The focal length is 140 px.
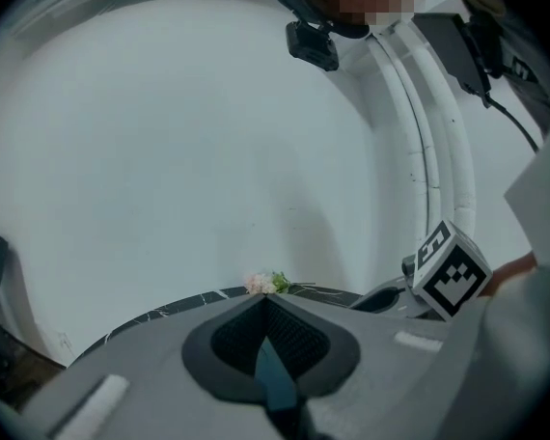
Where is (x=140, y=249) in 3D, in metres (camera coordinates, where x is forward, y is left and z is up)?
(0.358, 0.437, -0.098)

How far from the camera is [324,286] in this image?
2.114 feet

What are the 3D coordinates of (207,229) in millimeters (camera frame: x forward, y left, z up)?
(444, 219, -30)

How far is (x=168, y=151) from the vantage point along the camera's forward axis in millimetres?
376

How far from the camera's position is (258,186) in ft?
1.643

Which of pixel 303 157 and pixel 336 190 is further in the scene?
pixel 336 190

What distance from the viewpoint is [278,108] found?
1.679 ft

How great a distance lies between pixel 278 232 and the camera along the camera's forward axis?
0.540 m

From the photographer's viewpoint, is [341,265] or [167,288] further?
[341,265]

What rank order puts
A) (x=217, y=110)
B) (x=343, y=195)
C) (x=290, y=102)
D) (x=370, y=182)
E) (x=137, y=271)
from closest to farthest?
1. (x=137, y=271)
2. (x=217, y=110)
3. (x=290, y=102)
4. (x=343, y=195)
5. (x=370, y=182)

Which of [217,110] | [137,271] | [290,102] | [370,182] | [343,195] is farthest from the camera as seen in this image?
[370,182]

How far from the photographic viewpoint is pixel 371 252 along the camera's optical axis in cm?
78.0

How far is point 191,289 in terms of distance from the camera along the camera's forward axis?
427mm

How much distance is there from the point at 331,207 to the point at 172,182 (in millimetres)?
630

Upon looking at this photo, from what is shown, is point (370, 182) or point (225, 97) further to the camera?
point (370, 182)

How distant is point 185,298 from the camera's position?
0.371 meters

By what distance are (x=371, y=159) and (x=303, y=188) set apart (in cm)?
54.8

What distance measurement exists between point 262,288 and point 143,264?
15.96 inches

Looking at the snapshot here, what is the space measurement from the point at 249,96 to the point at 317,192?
0.483 meters

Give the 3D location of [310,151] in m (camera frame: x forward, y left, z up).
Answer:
(0.577, -0.151, 0.287)

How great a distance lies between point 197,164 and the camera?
41.7 centimetres

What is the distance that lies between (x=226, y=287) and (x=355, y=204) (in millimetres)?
703

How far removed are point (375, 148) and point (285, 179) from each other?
0.708 meters
